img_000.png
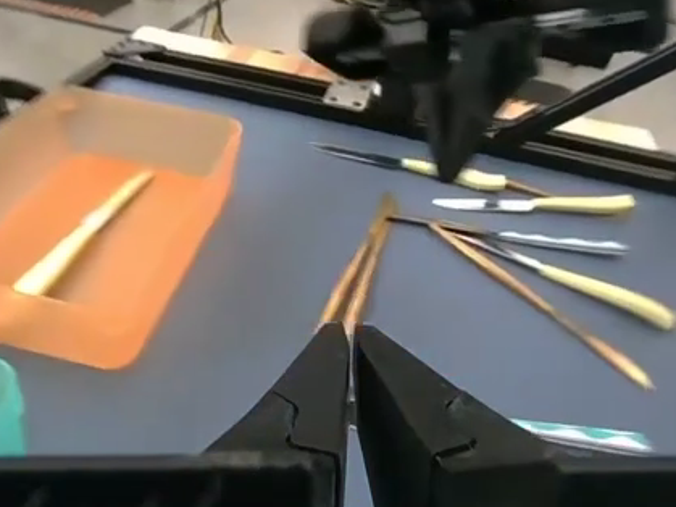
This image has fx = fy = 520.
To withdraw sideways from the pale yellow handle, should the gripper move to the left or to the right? left
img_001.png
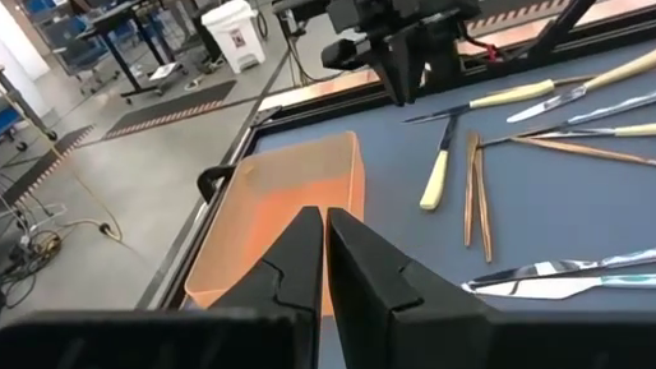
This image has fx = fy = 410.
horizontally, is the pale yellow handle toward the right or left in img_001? right
